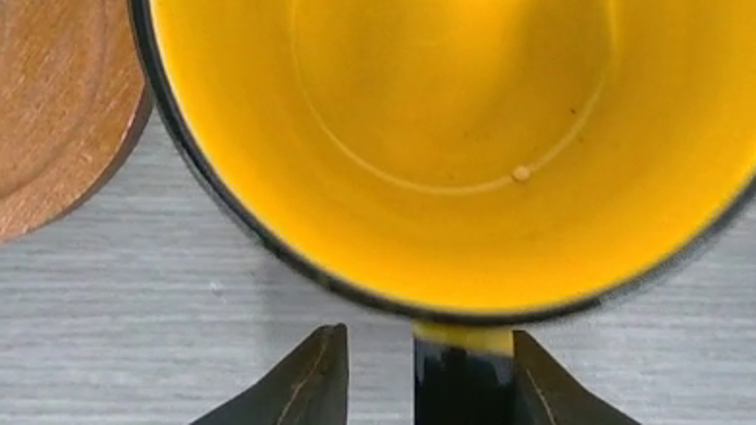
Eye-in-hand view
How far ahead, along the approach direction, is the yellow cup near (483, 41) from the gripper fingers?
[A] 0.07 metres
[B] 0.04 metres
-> A
